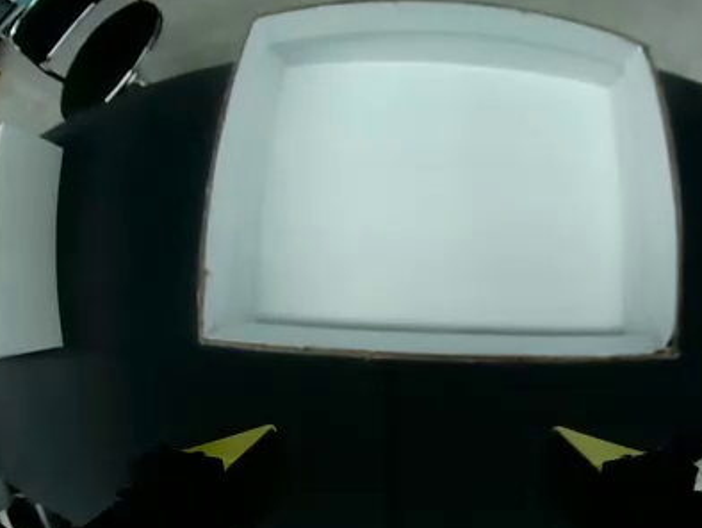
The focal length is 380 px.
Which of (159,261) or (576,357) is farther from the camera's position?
(159,261)

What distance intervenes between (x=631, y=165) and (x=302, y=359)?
382 millimetres

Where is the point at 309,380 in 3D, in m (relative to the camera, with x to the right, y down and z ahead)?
(-0.043, 0.113, 0.355)

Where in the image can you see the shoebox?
(433, 339)

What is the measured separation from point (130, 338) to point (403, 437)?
338 mm

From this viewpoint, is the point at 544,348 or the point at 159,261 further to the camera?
the point at 159,261

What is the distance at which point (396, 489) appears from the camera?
1.085 ft

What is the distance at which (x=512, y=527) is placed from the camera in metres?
0.304

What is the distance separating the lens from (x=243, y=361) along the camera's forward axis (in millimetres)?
369

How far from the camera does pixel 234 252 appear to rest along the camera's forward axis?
31.9 cm

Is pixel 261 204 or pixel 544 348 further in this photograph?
pixel 261 204

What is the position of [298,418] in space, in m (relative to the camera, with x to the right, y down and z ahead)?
(-0.057, 0.152, 0.354)

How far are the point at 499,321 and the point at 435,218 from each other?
0.374ft

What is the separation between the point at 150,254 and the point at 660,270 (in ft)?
1.710

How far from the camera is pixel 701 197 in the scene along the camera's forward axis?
0.291 meters

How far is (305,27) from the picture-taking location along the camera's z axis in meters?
0.308

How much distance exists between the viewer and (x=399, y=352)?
243 millimetres

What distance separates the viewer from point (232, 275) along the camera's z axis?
31.7 cm
